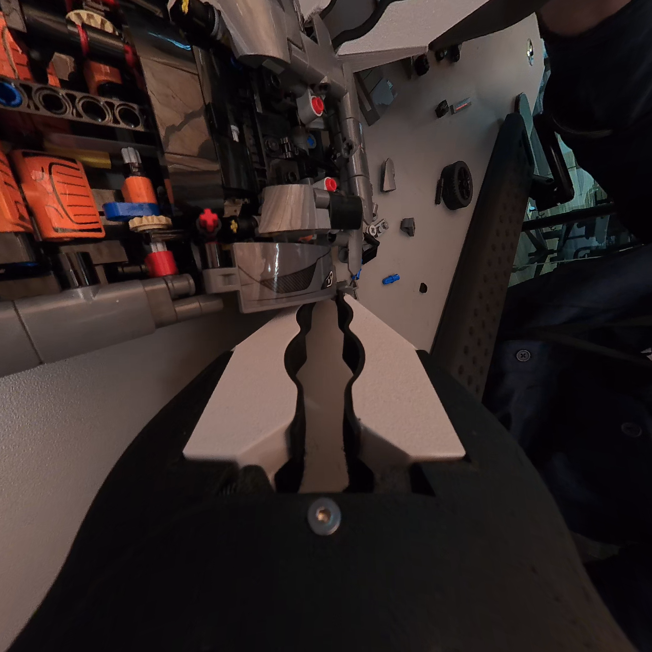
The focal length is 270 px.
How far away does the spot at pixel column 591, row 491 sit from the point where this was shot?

Roughly 0.275 m

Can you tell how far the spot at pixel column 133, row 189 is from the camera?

Roughly 0.086 m

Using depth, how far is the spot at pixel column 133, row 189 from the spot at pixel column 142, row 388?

Roughly 0.076 m

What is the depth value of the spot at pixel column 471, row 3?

Roughly 0.120 m

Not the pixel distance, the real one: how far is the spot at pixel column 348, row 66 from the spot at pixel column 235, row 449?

Roughly 0.157 m

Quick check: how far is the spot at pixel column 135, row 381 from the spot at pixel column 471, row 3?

Roughly 0.218 m

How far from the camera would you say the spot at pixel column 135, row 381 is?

Roughly 0.112 m

